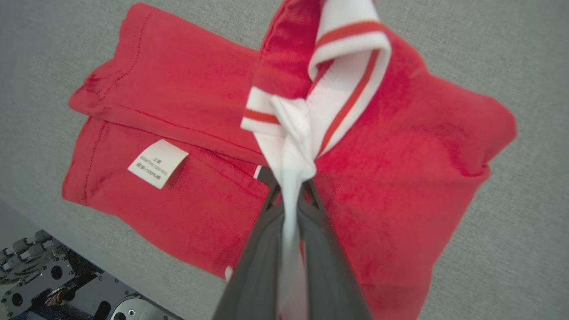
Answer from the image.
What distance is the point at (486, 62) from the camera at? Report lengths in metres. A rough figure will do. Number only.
0.16
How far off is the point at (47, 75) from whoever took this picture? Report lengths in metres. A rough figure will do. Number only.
0.18
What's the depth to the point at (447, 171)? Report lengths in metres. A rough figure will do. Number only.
0.14
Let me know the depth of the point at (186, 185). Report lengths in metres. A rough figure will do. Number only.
0.16
